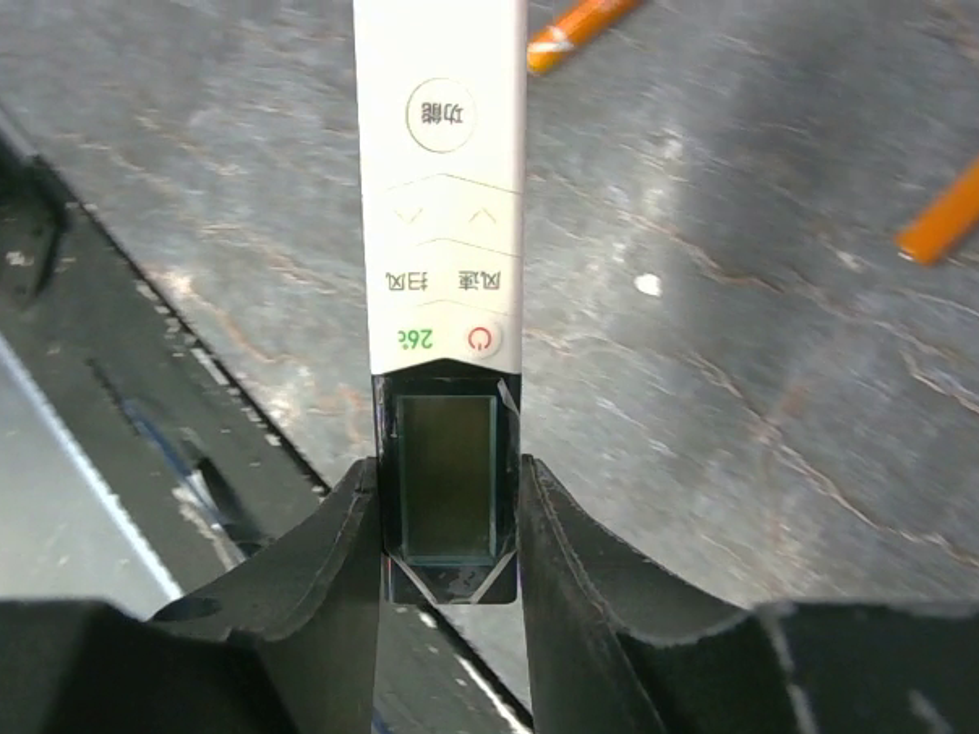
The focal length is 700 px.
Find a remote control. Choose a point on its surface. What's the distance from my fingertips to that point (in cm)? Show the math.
Where the fingertips would meet: pixel (451, 472), depth ≈ 14.9 cm
Remote control: pixel (440, 47), depth ≈ 11.5 cm
Ahead = object depth − fingertip depth = 11.5 − 14.9 = -3.4 cm
Right of the fingertips ≈ -0.2 cm
Down from the fingertips ≈ -7.4 cm
Distance = √(ahead² + right² + down²) = √((-3.4)² + (-0.2)² + (-7.4)²) = 8.1 cm
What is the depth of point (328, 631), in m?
0.068
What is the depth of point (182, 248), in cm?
33.8
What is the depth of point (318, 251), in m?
0.291
